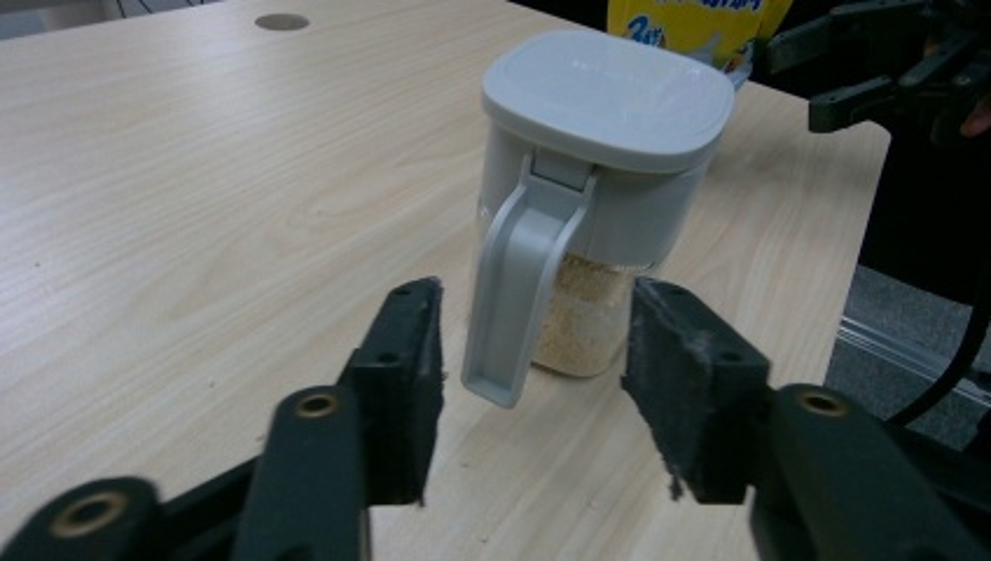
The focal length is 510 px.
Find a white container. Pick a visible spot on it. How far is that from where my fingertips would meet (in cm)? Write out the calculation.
Where the fingertips would meet: at (538, 314), depth: about 11.4 cm
White container: at (606, 111), depth: about 14.9 cm
Forward = object depth - fingertip depth = 14.9 - 11.4 = 3.5 cm
Right of the fingertips: about 2.3 cm
Down from the fingertips: about -5.7 cm
Distance = sqrt(forward^2 + right^2 + down^2) = sqrt(3.5^2 + 2.3^2 + (-5.7)^2) = 7.1 cm
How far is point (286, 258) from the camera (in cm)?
25.0
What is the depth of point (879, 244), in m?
1.061
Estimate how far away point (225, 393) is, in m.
0.194
